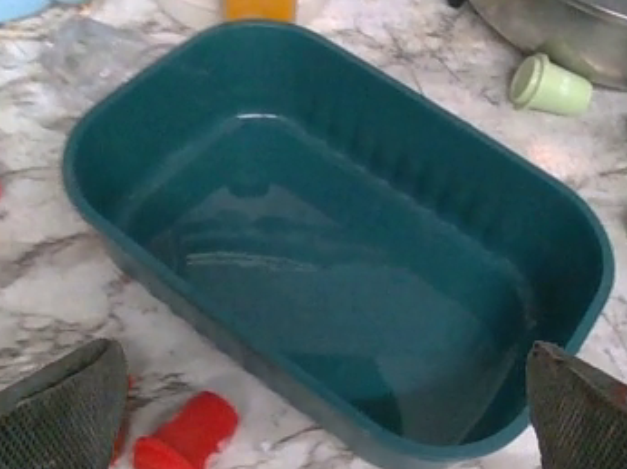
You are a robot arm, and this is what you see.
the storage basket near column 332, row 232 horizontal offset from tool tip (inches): 0.3 to the right
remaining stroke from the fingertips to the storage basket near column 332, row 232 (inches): 7.2
